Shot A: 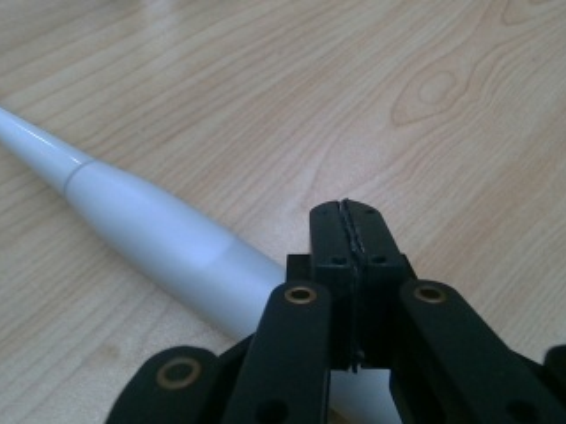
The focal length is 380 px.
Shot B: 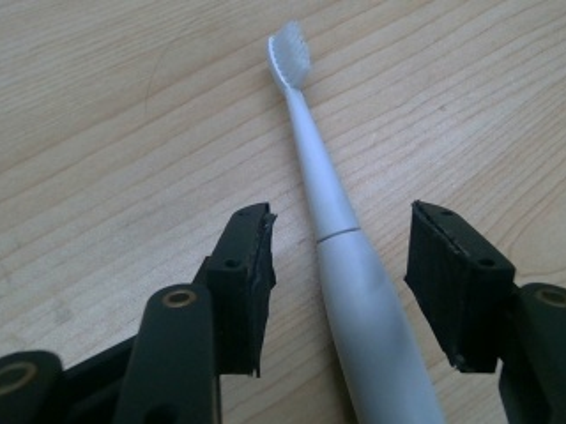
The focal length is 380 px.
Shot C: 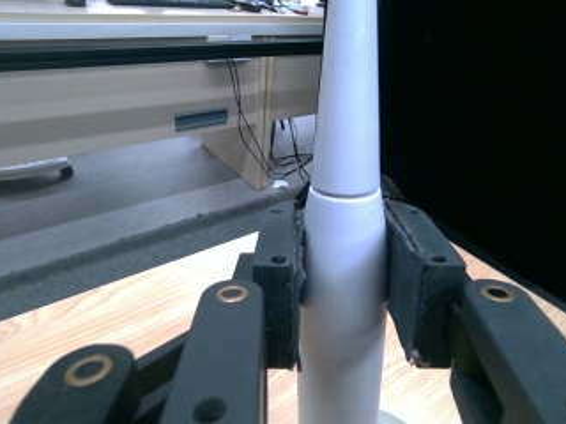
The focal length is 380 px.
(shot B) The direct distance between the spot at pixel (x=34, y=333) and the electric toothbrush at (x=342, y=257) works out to 10.7 centimeters.
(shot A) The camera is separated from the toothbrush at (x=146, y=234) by 11.3 centimeters.
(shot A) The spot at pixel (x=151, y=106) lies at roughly 15.2 centimeters from the camera.
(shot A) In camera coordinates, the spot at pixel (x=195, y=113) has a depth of 15.3 centimeters.
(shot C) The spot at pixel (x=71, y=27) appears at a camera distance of 95.3 centimeters.
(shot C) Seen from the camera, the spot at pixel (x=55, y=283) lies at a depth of 118.3 centimeters.
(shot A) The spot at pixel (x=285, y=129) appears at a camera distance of 15.4 centimeters.
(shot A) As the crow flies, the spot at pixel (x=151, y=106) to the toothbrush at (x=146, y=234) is 6.3 centimeters.
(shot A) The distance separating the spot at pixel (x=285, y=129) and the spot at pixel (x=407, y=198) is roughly 5.5 centimeters.
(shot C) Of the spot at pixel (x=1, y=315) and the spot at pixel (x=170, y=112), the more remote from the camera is the spot at pixel (x=170, y=112).
